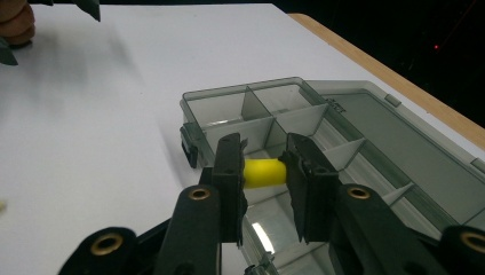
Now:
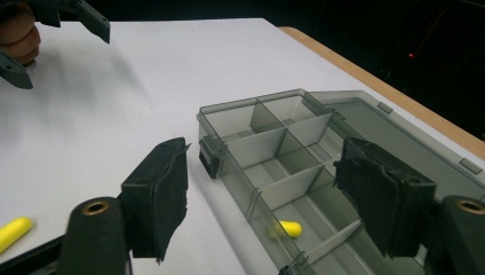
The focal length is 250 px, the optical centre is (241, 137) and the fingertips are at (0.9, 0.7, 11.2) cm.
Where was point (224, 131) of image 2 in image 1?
[214, 119]
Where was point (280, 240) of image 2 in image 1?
[249, 237]
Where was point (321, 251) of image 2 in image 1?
[295, 252]
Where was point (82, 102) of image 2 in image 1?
[75, 84]
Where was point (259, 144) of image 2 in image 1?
[244, 134]
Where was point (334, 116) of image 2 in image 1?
[330, 107]
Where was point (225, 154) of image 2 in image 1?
[203, 142]
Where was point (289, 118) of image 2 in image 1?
[286, 108]
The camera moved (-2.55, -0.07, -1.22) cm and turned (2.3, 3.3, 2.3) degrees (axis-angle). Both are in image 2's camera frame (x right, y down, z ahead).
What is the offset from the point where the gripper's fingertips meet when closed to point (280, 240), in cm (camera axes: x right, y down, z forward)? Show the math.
In image 1: (249, 237)
Lens distortion: small
With the camera's turn undone = (249, 237) rotated by (-2.3, -3.3, -2.3) degrees = (239, 249)
Shift in x = 239 - 280 = -41 px
Pixels from centre = 239 - 241 = -2 px
Depth = (focal length · move right - pixels from centre · move ahead) / shift = (250 · (-2.55) - (-2) · (-1.22)) / (-41) = (-637.5 - 2.44) / (-41) = -639.94 / (-41) = 15.6 cm
Right of the camera = (x - centre x) · depth / focal length = (280 - 241) · 15.6 / 250 = 2.4 cm
Down from the camera = (y - centre y) · depth / focal length = (240 - 137) · 15.6 / 250 = 6.4 cm
From the fingertips = (right, down, depth) - fingertips = (2.4, 6.4, 15.6) - (0.9, 0.7, 11.2) = (1.5, 5.7, 4.4) cm
Between the fingers? no
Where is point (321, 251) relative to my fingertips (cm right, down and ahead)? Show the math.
In image 1: (295, 252)
Lens distortion: small
With the camera's turn undone = (295, 252) rotated by (-2.3, -3.3, -2.3) degrees = (286, 261)
Shift in x = 286 - 321 = -35 px
Pixels from centre = 286 - 241 = 45 px
Depth = (focal length · move right - pixels from centre · move ahead) / shift = (250 · (-2.55) - 45 · (-1.22)) / (-35) = (-637.5 - (-54.9)) / (-35) = -582.6 / (-35) = 16.6 cm
Right of the camera = (x - centre x) · depth / focal length = (321 - 241) · 16.6 / 250 = 5.3 cm
Down from the camera = (y - centre y) · depth / focal length = (251 - 137) · 16.6 / 250 = 7.6 cm
From the fingertips = (right, down, depth) - fingertips = (5.3, 7.6, 16.6) - (0.9, 0.7, 11.2) = (4.4, 6.9, 5.4) cm
Between the fingers? no
